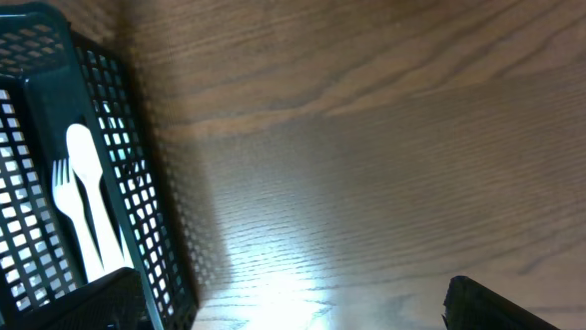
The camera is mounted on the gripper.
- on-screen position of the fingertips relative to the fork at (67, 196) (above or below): below
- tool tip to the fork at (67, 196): 29.6cm
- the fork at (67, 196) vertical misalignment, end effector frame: 7.0cm down
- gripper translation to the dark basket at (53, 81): 21.8cm to the left, 3.0cm up, 22.9cm forward
